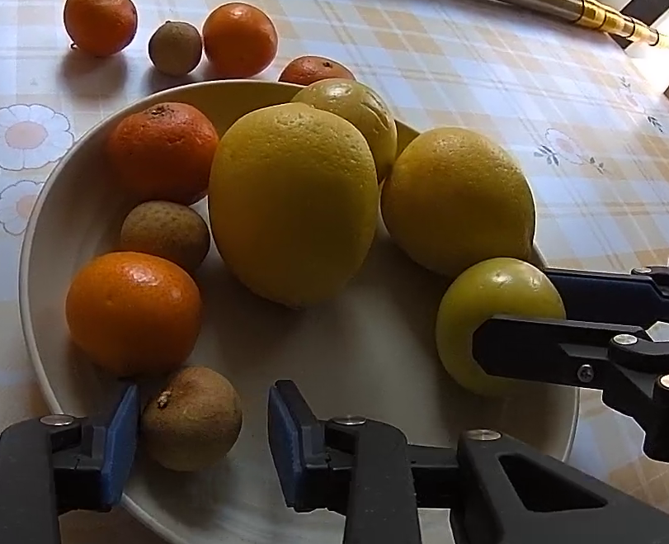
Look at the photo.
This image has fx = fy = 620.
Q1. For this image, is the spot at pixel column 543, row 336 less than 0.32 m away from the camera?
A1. yes

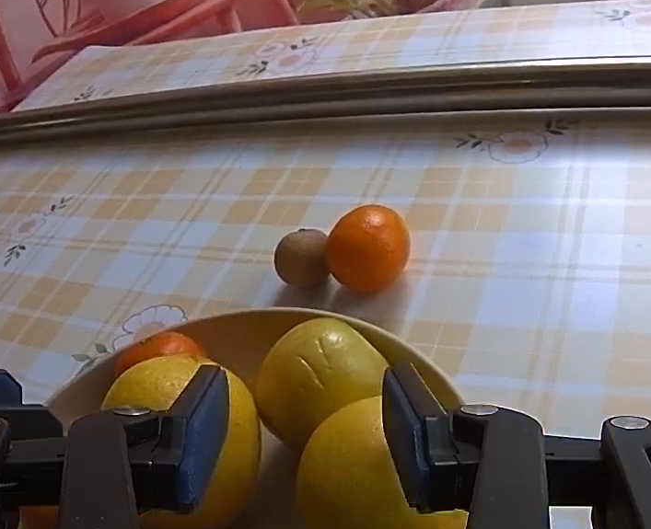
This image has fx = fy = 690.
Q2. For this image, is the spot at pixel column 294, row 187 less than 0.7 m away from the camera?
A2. yes

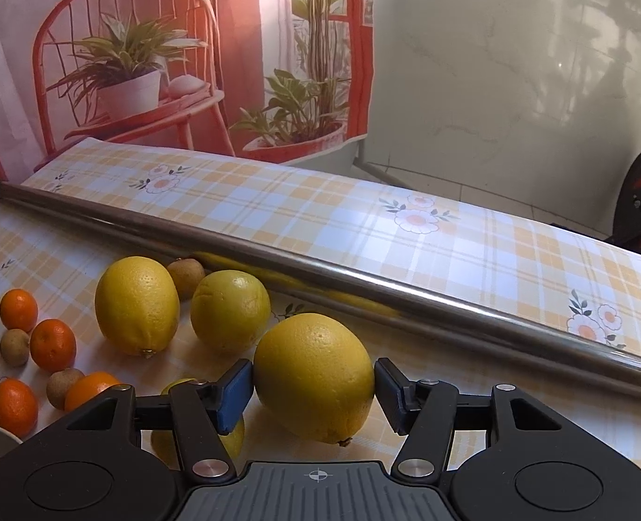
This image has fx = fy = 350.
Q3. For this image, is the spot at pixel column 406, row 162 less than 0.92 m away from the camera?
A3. no

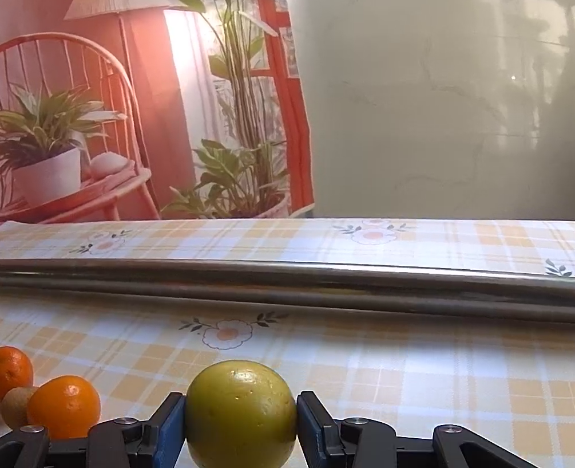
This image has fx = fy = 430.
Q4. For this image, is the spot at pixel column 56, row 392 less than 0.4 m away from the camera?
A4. yes

